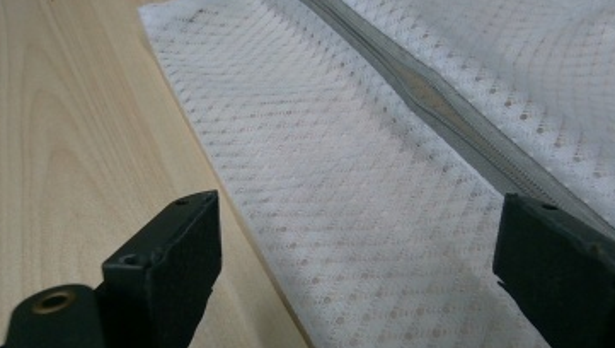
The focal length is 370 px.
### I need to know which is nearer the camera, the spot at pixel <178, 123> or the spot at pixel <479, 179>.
That would be the spot at pixel <479, 179>.

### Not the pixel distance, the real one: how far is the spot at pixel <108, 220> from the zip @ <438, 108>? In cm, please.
approx 12.7 cm

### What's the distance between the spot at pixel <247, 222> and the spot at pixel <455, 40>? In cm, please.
They're about 10.5 cm apart.

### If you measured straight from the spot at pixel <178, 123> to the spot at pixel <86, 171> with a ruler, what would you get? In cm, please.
My estimate is 4.0 cm.

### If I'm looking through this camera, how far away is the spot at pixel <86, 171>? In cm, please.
Roughly 15.0 cm from the viewpoint.

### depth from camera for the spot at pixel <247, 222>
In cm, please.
The depth is 12.9 cm.

